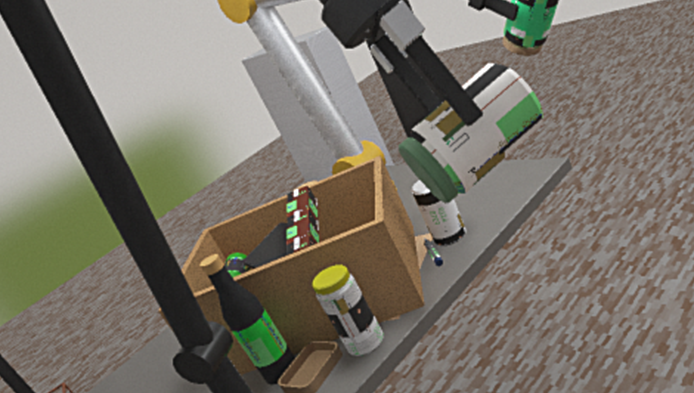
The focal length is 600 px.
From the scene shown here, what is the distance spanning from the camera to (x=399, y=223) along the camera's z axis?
106.9 cm

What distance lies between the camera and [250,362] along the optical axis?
3.381ft

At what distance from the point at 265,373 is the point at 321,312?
130mm

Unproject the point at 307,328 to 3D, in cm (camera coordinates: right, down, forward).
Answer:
(-6.4, 22.1, 99.9)

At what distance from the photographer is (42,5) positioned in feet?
2.112

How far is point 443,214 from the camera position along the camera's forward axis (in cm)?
108.5

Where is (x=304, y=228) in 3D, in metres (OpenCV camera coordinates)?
(-0.072, 0.057, 1.052)

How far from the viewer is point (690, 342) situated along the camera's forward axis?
5.501 feet

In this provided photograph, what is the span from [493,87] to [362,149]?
0.854 metres

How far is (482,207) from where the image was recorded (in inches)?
46.70

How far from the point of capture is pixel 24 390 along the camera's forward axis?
250.1 centimetres

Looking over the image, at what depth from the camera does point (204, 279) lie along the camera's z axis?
1.156 metres

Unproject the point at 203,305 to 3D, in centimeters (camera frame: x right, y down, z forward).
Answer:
(-23.2, 17.7, 98.7)

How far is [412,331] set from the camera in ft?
3.071
